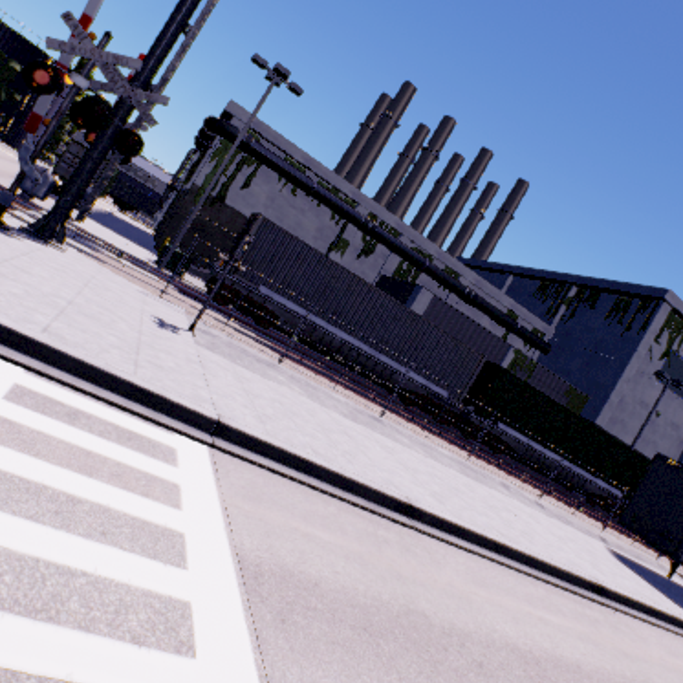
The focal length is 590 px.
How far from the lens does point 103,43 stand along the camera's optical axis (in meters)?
14.3

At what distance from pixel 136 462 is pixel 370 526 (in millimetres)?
3626

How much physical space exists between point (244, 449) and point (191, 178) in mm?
43385

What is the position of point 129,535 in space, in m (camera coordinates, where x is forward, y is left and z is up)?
(5.03, 1.70, -1.58)

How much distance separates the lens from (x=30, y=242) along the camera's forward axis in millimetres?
14691

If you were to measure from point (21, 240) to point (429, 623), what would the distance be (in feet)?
41.1

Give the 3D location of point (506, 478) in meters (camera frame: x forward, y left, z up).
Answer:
(22.64, -6.61, -5.42)

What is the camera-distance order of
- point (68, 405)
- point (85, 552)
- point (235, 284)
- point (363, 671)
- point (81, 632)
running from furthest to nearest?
point (235, 284) → point (68, 405) → point (363, 671) → point (85, 552) → point (81, 632)

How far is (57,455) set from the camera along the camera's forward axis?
5.75 metres

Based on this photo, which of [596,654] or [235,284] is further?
[235,284]

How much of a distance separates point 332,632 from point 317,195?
37.1 meters

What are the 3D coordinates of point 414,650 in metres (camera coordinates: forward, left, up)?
(5.61, -0.73, -2.97)

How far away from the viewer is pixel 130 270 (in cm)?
1998

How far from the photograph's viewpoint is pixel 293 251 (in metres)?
24.0

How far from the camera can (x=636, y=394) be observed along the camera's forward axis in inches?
1617

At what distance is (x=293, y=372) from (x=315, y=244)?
79.4ft

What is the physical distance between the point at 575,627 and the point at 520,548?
7.04 ft

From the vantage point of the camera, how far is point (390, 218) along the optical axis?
42488 millimetres

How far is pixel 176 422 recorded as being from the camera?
326 inches

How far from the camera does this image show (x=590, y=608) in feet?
35.8

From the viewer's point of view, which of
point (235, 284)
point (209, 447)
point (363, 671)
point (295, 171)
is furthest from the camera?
point (295, 171)

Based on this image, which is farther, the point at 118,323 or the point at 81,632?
the point at 118,323

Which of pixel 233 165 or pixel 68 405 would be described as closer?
pixel 68 405
